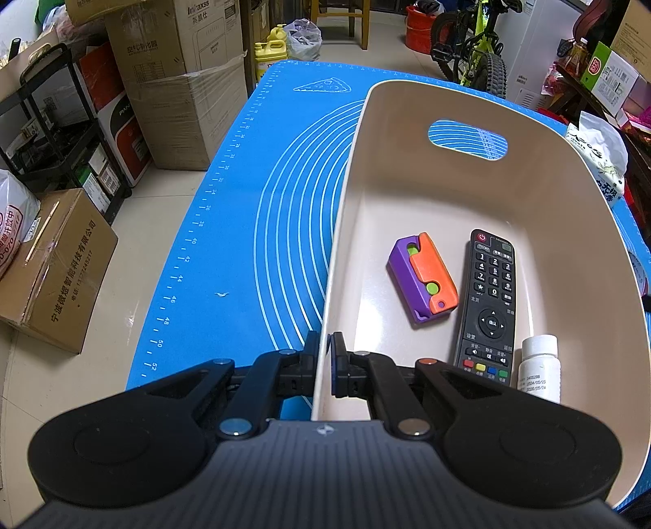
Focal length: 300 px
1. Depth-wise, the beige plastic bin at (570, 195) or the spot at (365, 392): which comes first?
spot at (365, 392)
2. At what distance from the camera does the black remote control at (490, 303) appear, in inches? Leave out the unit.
8.5
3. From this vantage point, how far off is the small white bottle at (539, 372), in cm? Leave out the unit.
17.3
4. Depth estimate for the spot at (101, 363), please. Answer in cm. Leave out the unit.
59.6
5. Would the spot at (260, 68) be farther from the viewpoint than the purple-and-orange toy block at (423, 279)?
yes
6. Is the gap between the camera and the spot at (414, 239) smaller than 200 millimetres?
no
